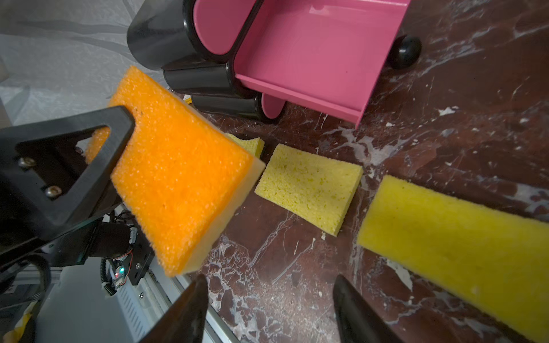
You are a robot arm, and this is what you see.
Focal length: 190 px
(1) Does `assert z(the orange sponge at (184, 176)) >= z(the black knob)` pass, with z the distance along the camera's optical axis?
Solution: no
(2) If the wrist camera rolled 180 degrees about its lens axis, on which side of the black knob would the orange sponge at (184, 176) appear, left or right?
Solution: right
(3) If the yellow sponge at (477, 249) drifted to the left in the image, would it gain clearance from the orange sponge at (184, 176)?
Solution: no
(4) Which of the orange sponge at (184, 176) or the black knob could a straight wire from the camera reach using the shorter length?
Solution: the orange sponge
(5) Splitting the photo down the middle, which half would be safe to throw away if the black knob is needed, left or right?
Solution: left
